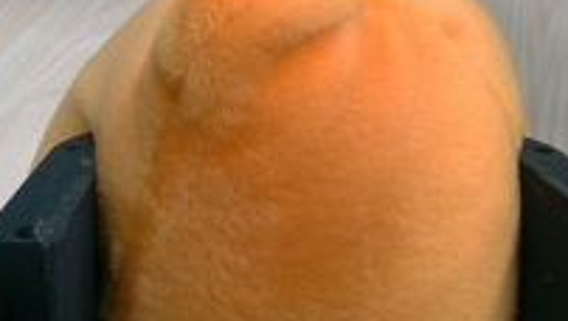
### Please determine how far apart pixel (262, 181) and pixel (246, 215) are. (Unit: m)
0.005 metres.

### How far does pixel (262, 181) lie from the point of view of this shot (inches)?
2.8 inches.

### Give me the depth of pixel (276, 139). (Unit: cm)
7.0 centimetres.

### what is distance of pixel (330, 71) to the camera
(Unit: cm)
7.0 centimetres.

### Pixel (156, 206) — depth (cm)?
7.5 centimetres.

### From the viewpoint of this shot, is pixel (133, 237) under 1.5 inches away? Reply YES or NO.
NO.

